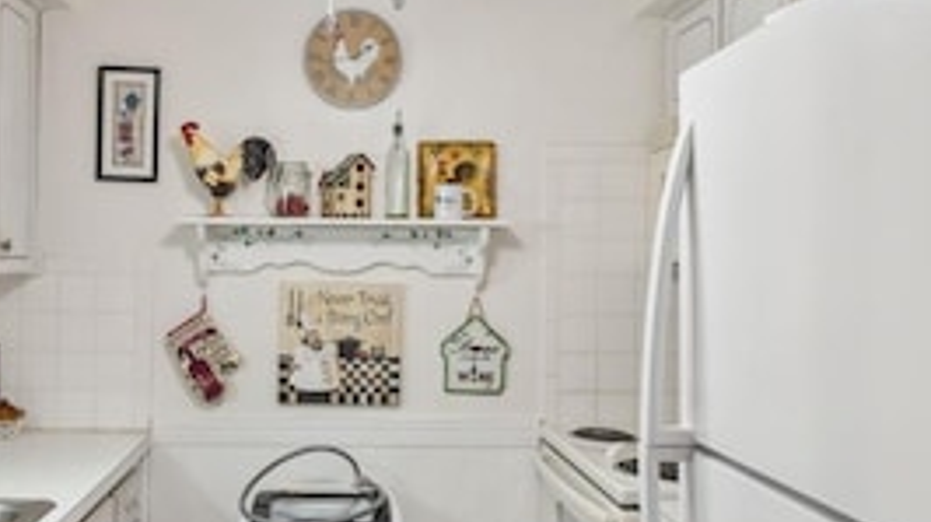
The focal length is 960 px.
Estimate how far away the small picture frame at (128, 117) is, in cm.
295.9
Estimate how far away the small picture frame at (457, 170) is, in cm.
295.7
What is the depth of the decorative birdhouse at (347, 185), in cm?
292.6
